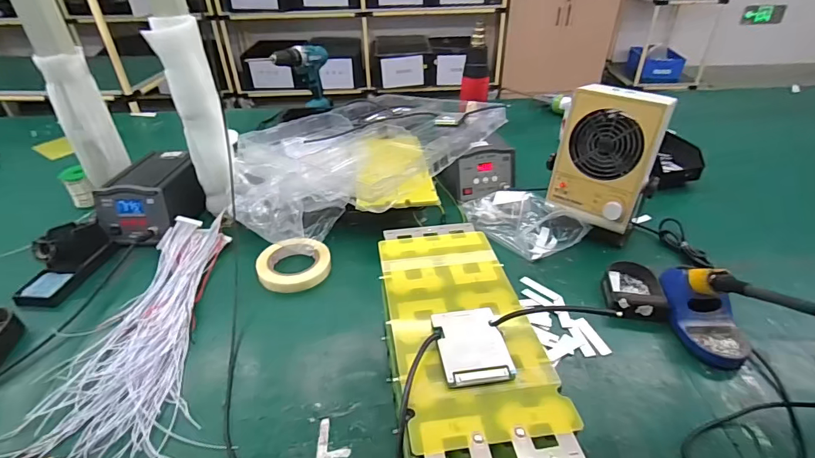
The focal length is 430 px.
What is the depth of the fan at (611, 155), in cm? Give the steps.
Opposite edges: (652, 93), (599, 239)
Physical size ≈ 26.6 cm
Apparent size = √((652 − 599)² + (239 − 93)²) = 155 px
Depth = focal length × physical size / apparent size = 430 × 26.6 / 155 = 73.8 cm
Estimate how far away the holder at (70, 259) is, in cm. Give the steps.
Opposite edges: (14, 303), (99, 224)
Physical size ≈ 18.8 cm
Apparent size = √((99 − 14)² + (303 − 224)²) = 116 px
Depth = focal length × physical size / apparent size = 430 × 18.8 / 116 = 69.7 cm
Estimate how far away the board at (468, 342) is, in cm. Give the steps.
Opposite edges: (464, 310), (483, 384)
Physical size ≈ 7.1 cm
Apparent size = √((483 − 464)² + (384 − 310)²) = 76 px
Depth = focal length × physical size / apparent size = 430 × 7.1 / 76 = 40.2 cm
